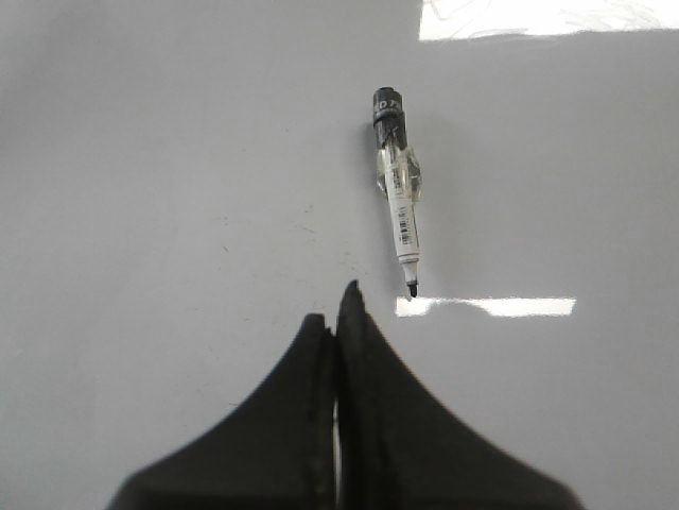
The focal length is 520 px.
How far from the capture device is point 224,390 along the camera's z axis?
33.0cm

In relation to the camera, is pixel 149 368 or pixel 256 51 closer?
pixel 149 368

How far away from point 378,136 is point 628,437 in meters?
0.237

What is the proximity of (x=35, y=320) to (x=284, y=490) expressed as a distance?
354 millimetres

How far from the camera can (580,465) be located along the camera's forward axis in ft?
1.019

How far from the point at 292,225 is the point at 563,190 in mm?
182

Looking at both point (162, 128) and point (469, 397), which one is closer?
point (469, 397)

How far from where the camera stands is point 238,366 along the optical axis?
33.3 centimetres

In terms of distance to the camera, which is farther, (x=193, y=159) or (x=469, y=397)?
(x=193, y=159)

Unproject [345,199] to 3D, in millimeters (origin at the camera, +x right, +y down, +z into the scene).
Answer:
(3, -22, 356)

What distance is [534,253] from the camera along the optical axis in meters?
0.338

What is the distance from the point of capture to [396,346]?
12.96 inches

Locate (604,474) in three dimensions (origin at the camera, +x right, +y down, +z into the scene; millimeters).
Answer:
(155, 143, 309)

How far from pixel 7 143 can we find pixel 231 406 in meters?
0.250

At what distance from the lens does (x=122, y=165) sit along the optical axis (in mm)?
370

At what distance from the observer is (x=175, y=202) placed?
36.1 cm

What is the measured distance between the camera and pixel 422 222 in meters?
0.347
